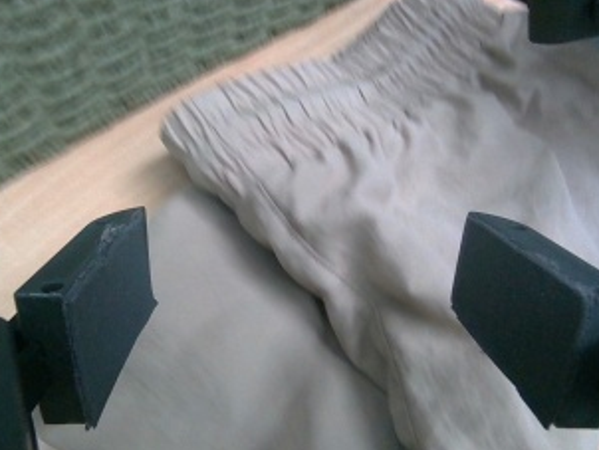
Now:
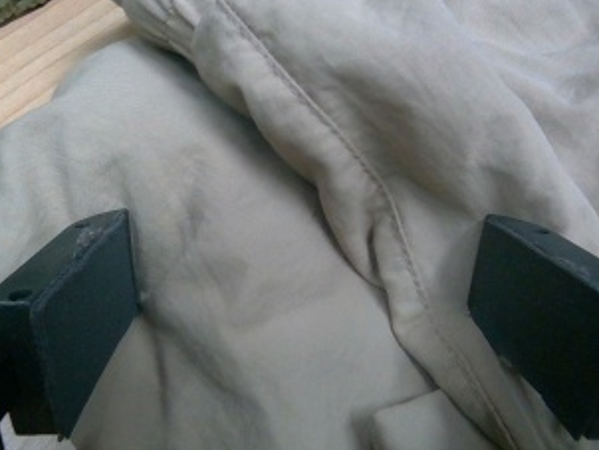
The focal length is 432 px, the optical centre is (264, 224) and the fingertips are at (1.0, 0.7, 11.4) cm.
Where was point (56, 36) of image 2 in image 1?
[120, 155]
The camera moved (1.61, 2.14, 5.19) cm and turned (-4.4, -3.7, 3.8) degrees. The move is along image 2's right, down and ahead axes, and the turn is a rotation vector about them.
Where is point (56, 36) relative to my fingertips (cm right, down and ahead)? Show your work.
In image 1: (120, 155)
Lens distortion: small
Without the rotation = (120, 155) rotated by (4.4, 3.7, -3.8) degrees = (143, 131)
Parallax in y = 131 − 36 = 95 px
Pixels from centre = 131 − 224 = -93 px
Depth = (focal length × move down − pixels from centre × move ahead) ÷ parallax = (432 × 2.14 − (-93) × 5.19) ÷ 95 = (924.48 − (-482.67)) ÷ 95 = 1407.15 ÷ 95 = 14.8 cm
Right of the camera = (x − centre x) × depth ÷ focal length = (56 − 264) × 14.8 ÷ 432 = -7.1 cm
Down from the camera = (y − centre y) × depth ÷ focal length = (36 − 224) × 14.8 ÷ 432 = -6.4 cm
From the fingertips = (right, down, depth) − fingertips = (-7.1, -6.4, 14.8) − (1.0, 0.7, 11.4) = (-8.1, -7.1, 3.4) cm
Would closing now pinch that exact spot? no
